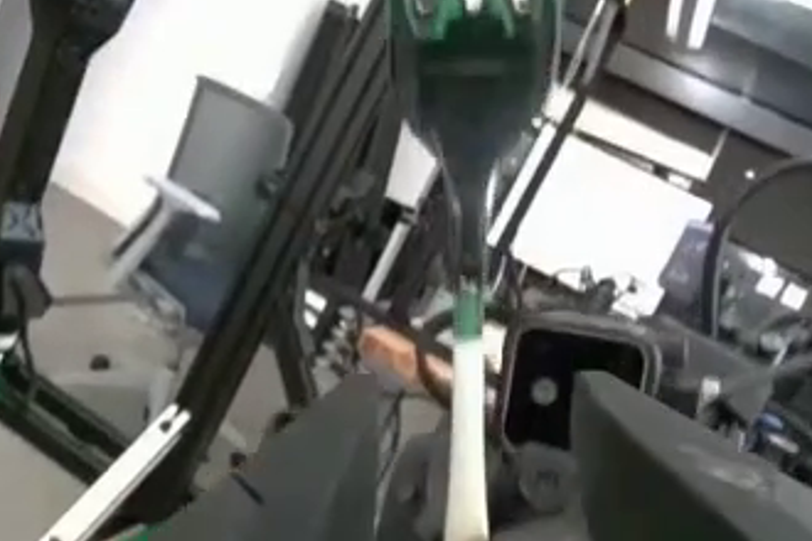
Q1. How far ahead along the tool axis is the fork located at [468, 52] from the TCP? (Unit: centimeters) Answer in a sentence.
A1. Counting only the direction the gripper points, the fork located at [468, 52] is ahead of the jaw tips by 2.2 cm.

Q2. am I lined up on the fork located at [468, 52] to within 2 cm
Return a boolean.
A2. False

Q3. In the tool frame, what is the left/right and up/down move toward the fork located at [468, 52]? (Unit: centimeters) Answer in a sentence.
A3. To center the fork located at [468, 52] on the tool axis, the gripper moves 0.3 cm left and 4.6 cm up.

